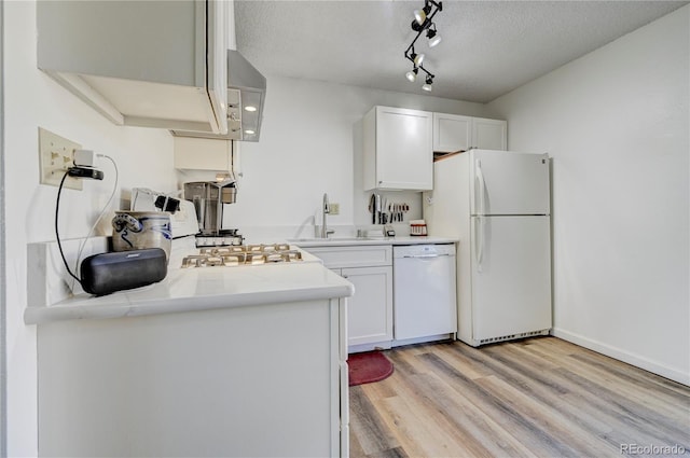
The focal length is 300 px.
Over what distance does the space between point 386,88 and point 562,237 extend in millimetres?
2134

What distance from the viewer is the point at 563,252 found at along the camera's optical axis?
263cm

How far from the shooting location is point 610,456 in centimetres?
130

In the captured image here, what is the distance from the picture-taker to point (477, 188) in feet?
8.05

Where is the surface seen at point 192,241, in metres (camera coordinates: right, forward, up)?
(-0.96, 1.91, -0.08)

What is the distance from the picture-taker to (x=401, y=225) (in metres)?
3.13

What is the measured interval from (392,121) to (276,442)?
8.54ft

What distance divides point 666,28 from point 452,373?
2.67 metres

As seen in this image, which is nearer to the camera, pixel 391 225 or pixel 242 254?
pixel 242 254

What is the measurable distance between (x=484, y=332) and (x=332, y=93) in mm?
2536

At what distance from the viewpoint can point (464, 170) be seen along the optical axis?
8.44 feet

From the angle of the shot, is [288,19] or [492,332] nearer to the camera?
[288,19]

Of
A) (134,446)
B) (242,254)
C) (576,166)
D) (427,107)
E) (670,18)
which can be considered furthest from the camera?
(427,107)

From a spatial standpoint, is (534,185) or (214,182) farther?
(534,185)

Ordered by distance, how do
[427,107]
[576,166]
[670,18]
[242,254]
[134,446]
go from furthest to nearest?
[427,107] → [576,166] → [670,18] → [242,254] → [134,446]

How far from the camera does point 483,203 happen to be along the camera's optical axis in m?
2.45

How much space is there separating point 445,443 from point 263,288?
1.23 m

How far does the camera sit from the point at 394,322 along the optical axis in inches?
95.8

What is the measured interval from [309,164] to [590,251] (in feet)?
8.09

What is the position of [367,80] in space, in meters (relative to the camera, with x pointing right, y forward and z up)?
(0.21, 2.87, 1.41)

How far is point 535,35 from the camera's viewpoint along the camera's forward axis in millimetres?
2182

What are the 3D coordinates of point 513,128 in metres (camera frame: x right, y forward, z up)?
(1.74, 3.13, 1.04)

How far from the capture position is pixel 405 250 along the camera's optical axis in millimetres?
2467
